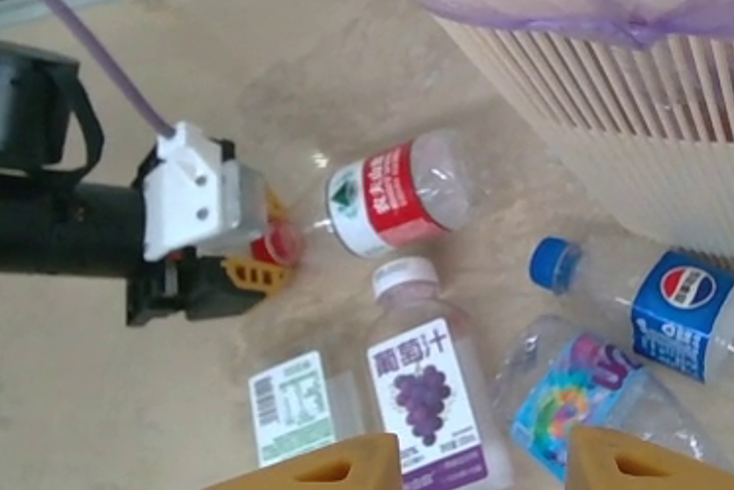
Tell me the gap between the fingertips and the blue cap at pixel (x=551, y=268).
Approximately 0.346 m
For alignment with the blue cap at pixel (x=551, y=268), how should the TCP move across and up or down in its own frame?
0.036 m to the right, 0.166 m down
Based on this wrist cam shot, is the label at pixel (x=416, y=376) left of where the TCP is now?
Yes
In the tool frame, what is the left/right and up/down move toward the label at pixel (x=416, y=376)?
0.040 m to the left, 0.223 m down
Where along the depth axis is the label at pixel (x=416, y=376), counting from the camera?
Approximately 0.442 m
